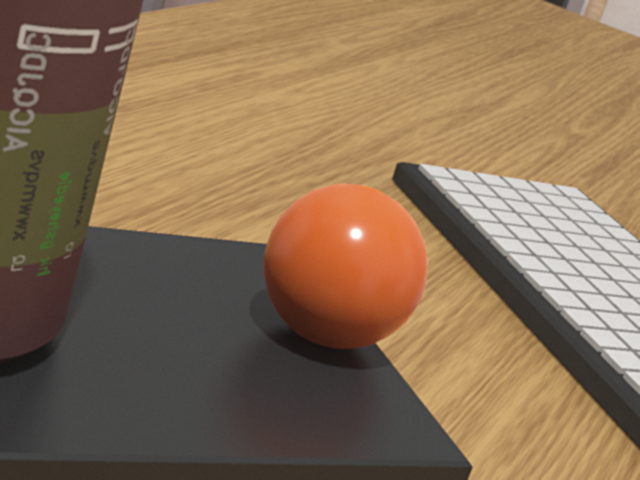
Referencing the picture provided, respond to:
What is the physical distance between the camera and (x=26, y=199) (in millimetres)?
271

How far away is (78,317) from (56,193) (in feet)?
0.19

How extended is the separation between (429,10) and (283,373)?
99.8 centimetres

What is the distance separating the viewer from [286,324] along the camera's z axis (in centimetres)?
35.6

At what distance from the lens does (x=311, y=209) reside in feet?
1.10

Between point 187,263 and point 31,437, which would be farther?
point 187,263

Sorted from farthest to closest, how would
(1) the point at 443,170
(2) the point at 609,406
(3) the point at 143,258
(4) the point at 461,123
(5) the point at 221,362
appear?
(4) the point at 461,123 > (1) the point at 443,170 > (2) the point at 609,406 > (3) the point at 143,258 > (5) the point at 221,362

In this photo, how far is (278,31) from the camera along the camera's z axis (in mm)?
1039

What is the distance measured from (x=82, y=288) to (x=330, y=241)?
0.216ft

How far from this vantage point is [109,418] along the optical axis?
0.948ft

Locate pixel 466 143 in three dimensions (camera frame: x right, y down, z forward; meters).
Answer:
(0.100, -0.066, 0.906)

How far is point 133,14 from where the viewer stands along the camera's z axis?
0.27m

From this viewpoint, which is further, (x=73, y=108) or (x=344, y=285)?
(x=344, y=285)

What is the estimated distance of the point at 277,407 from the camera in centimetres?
31.4

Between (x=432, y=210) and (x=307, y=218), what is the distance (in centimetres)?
41.1

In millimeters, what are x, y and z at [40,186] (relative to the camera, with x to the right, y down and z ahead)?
(-57, -11, 272)

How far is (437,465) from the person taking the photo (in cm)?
31.3
